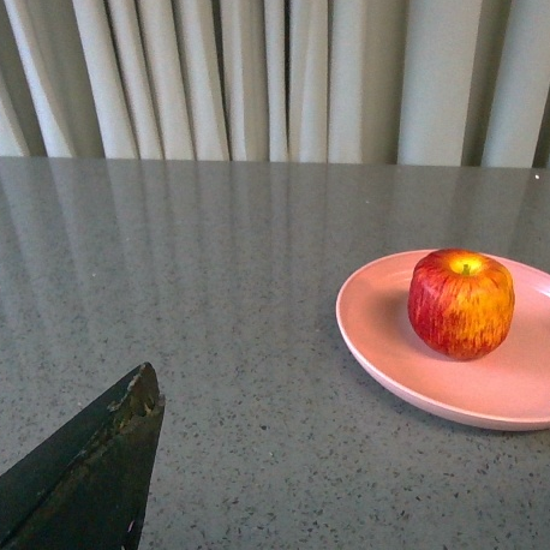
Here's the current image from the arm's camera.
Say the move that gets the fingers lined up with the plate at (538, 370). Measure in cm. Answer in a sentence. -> The alignment correction needed for the plate in the gripper frame is 15cm right and 15cm down.
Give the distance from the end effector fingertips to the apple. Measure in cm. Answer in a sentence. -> The straight-line distance between the gripper tips and the apple is 21cm.
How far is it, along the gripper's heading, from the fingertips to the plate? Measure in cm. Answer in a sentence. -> In the gripper's forward direction, the gap from the tips to the plate measures 17cm.
